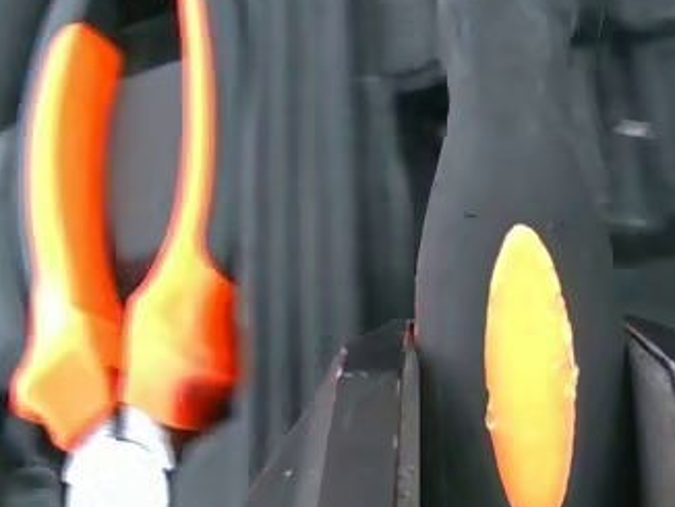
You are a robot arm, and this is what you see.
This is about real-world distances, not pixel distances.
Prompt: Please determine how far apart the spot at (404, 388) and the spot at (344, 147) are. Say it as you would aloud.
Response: six centimetres

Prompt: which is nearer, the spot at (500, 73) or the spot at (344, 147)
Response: the spot at (500, 73)

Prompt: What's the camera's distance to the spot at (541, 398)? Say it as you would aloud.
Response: seven centimetres

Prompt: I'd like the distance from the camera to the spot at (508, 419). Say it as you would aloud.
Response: seven centimetres

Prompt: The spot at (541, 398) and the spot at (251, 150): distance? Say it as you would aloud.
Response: eight centimetres

